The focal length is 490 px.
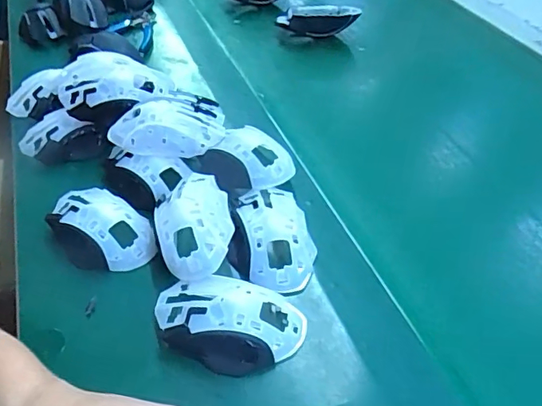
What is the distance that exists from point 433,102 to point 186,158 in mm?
482

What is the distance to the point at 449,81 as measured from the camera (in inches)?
31.49

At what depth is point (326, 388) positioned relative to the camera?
0.362 meters

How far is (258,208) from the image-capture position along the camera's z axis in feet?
1.456

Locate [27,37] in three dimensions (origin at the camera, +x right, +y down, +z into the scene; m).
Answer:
(-0.374, -0.255, 0.733)

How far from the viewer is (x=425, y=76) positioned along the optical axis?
2.675ft

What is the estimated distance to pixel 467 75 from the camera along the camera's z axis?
779 millimetres

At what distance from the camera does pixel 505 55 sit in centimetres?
74.7

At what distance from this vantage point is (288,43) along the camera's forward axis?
75.4 centimetres

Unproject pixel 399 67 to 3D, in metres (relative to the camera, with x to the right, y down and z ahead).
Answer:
(0.207, -0.221, 0.839)

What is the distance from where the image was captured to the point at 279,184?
1.579 feet

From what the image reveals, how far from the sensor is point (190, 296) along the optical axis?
0.381m

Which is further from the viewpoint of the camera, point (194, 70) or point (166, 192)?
point (194, 70)

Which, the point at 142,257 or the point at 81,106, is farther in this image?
the point at 81,106

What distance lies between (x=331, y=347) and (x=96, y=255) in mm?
218

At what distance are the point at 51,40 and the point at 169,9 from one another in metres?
0.206

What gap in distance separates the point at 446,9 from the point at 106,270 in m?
0.667

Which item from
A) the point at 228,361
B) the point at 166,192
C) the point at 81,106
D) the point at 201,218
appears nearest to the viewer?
the point at 228,361

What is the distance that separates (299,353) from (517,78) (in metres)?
0.561

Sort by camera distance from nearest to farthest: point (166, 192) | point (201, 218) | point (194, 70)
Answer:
point (201, 218), point (166, 192), point (194, 70)

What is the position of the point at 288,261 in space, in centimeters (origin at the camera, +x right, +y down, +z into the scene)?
(1.4, 4.9, 41.4)

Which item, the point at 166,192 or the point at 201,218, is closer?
the point at 201,218

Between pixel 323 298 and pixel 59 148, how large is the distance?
0.330 metres
